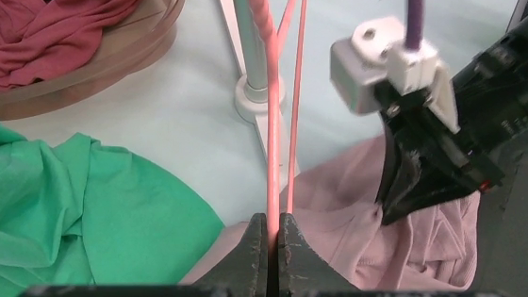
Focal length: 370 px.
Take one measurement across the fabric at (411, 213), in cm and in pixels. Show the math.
True span ≈ 18.7 cm
Endpoints: (294, 210), (476, 216)
Span in pixels = sqrt((476 - 294)^2 + (216 - 210)^2) = 182 px
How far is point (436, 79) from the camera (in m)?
0.186
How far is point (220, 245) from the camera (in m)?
0.329
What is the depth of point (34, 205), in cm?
31.1
